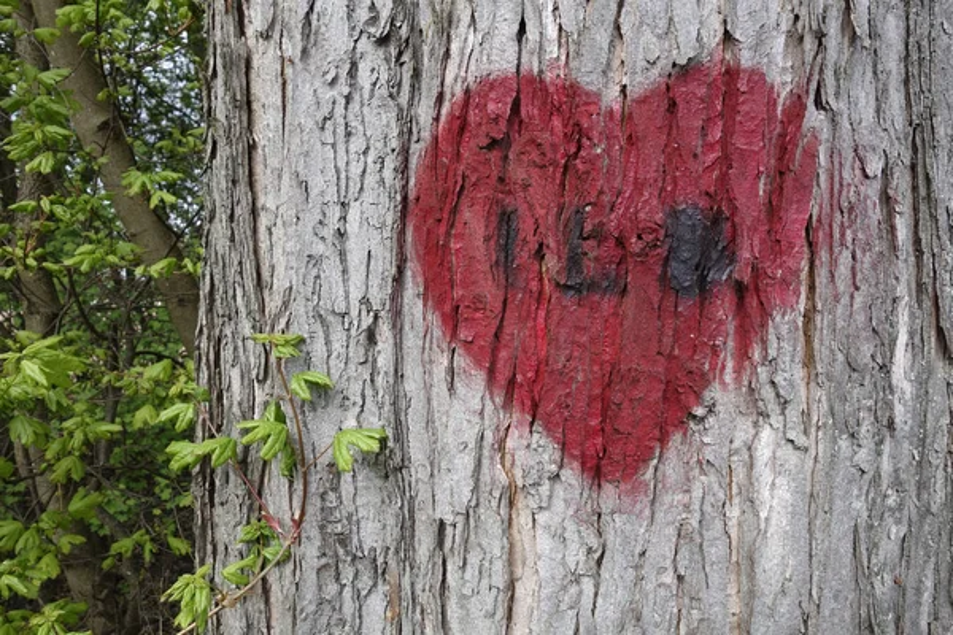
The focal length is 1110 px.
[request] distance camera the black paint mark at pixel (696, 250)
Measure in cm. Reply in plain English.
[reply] The camera sees the black paint mark at pixel (696, 250) at a depth of 76.8 cm.
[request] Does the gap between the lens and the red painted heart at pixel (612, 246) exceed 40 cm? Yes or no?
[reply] yes
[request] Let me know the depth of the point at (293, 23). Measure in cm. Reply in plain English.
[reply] Measured from the camera, the point at (293, 23) is 84.1 cm away.
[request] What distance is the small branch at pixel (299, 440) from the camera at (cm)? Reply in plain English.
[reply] The camera sees the small branch at pixel (299, 440) at a depth of 86.9 cm.
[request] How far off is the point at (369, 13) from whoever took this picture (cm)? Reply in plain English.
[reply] In camera coordinates, the point at (369, 13) has a depth of 82.1 cm.
